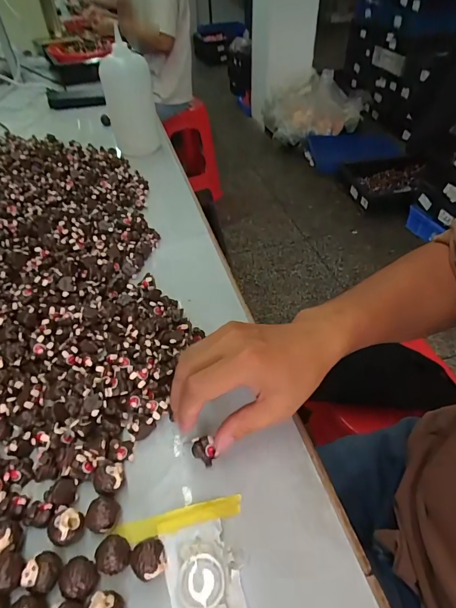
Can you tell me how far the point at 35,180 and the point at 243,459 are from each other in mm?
570

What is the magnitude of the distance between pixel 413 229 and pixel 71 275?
1.656 meters

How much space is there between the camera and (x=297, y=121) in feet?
7.449

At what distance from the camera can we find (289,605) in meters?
0.260

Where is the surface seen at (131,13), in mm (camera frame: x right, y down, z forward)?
(-412, -1239, 1600)

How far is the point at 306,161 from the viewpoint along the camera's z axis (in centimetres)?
211.7

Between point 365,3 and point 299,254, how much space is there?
1642 mm

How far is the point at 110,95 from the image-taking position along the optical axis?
0.748 meters

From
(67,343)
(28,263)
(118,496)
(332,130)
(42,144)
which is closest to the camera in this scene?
(118,496)

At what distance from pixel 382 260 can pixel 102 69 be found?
1.305m

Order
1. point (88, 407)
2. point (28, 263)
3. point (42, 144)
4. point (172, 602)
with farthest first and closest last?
point (42, 144) > point (28, 263) > point (88, 407) > point (172, 602)

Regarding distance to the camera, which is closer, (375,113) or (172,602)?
(172,602)

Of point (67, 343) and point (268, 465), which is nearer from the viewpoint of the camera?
point (268, 465)

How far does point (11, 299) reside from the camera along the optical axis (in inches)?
17.12

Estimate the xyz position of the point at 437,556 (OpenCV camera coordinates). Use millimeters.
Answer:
(185, 223, 331)

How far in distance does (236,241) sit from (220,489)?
151.9cm

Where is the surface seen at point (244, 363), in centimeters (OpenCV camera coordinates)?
(1.3, 4.6, 28.9)

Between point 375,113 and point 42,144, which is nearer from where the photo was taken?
point 42,144

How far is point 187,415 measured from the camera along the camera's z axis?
11.30 inches

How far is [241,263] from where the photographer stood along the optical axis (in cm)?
163.7

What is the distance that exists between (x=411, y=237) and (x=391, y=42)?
1361 mm

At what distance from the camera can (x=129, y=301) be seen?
0.433 m

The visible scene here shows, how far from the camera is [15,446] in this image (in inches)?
12.88
